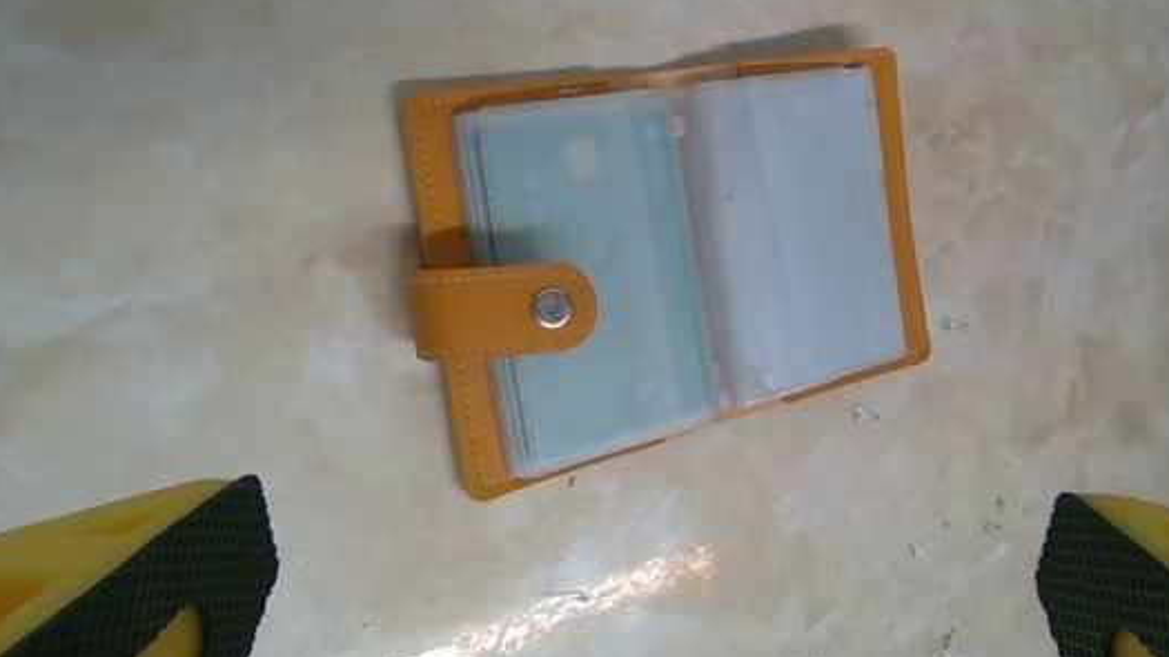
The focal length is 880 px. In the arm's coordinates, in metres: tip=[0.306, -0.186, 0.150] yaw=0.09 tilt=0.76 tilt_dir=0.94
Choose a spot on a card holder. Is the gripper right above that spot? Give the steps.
Card holder: at (713, 214)
Spot straight below the gripper: (352, 397)
Offset right in the picture ≈ 0.095 m
Offset up in the picture ≈ 0.048 m
Picture right, in the arm's axes = (cos(yaw), sin(yaw)) = (cos(0.09), sin(0.09)) = (0.996, 0.090)
Picture up, in the arm's axes = (-sin(yaw), cos(yaw)) = (-0.090, 0.996)
Move = offset right × picture right + offset up × picture up = 0.095 × (0.996, 0.090) + 0.048 × (-0.090, 0.996) = (0.090, 0.056) m
New position = tip + move = (0.306, -0.186) + (0.090, 0.056) = (0.396, -0.130) m
Length of the move = √(0.090² + 0.056²) = 0.106 m
Lined up (within 0.02 m)? 0.106 ≥ 0.02, so no
